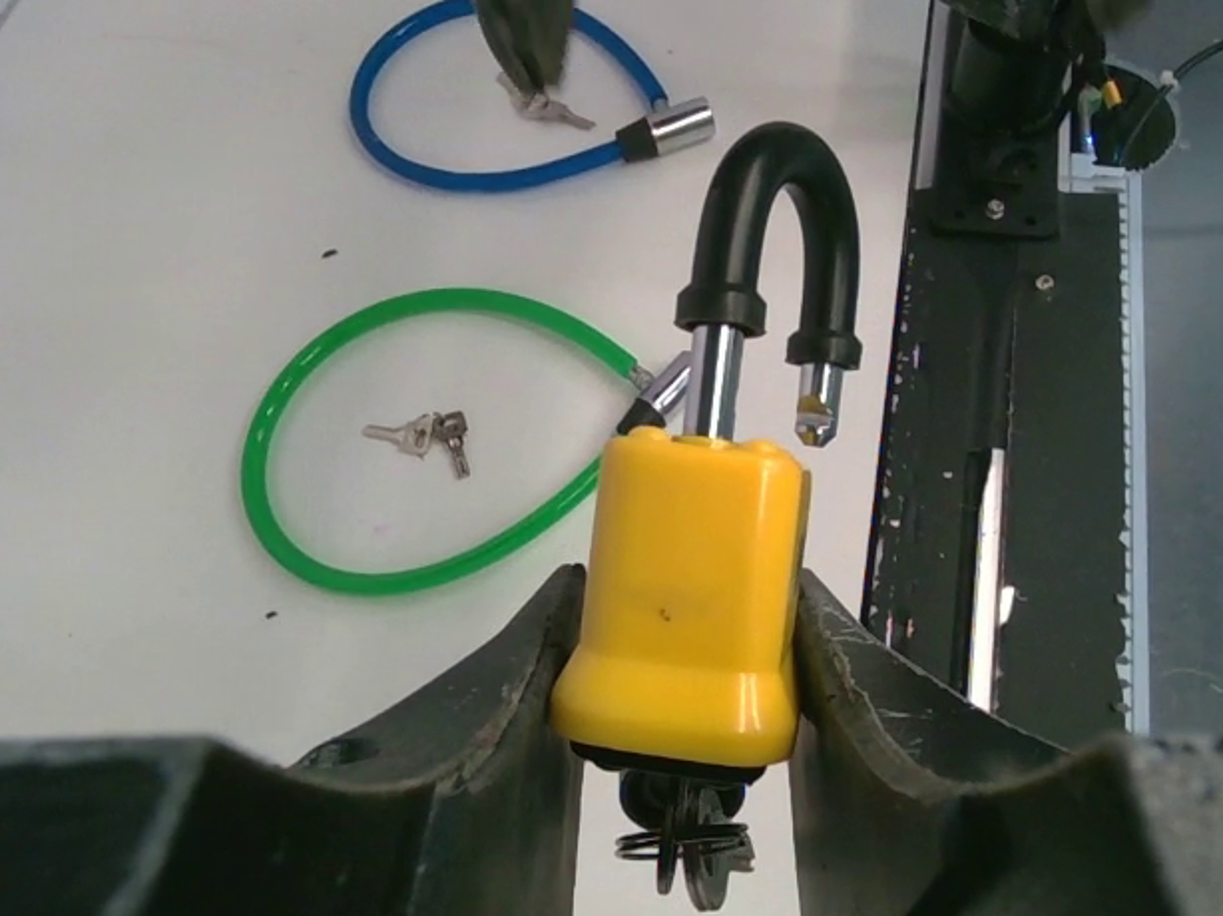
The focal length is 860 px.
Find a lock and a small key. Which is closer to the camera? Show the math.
Lock: at (672, 695), depth ~ 9.0 cm
Small key: at (449, 423), depth ~ 48.0 cm
Compare the depths: 9.0 < 48.0
Closer: lock
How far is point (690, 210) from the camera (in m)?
0.526
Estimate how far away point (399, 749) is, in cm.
7.3
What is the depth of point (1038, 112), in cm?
48.9
